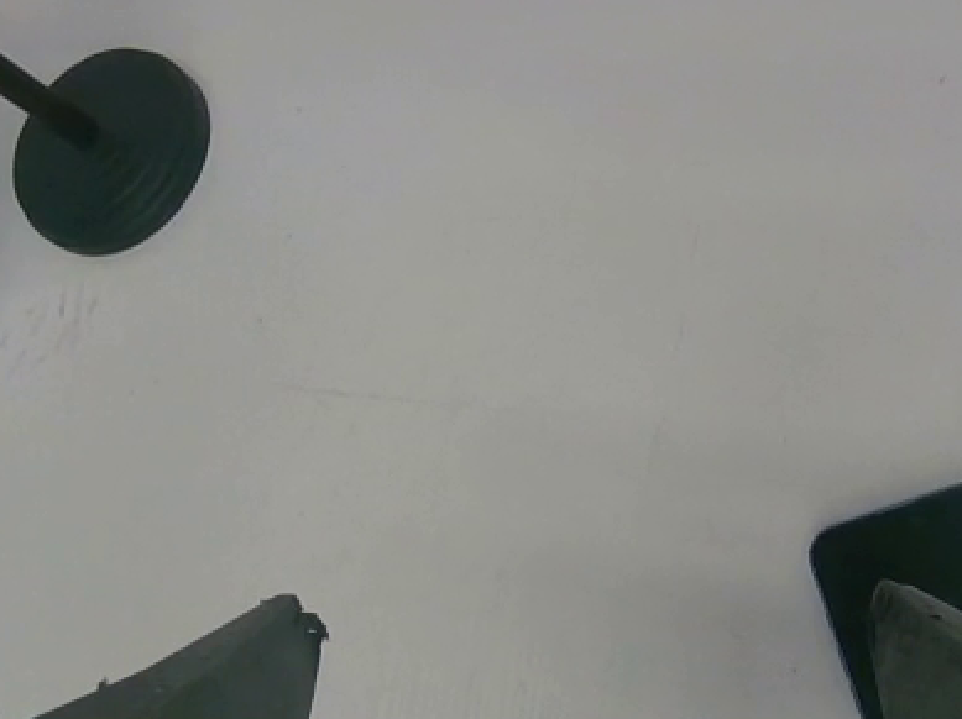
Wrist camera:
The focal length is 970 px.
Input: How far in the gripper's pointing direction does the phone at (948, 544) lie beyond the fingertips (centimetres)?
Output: Roughly 12.3 cm
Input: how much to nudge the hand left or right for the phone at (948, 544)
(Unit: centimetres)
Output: 12.5 cm to the right
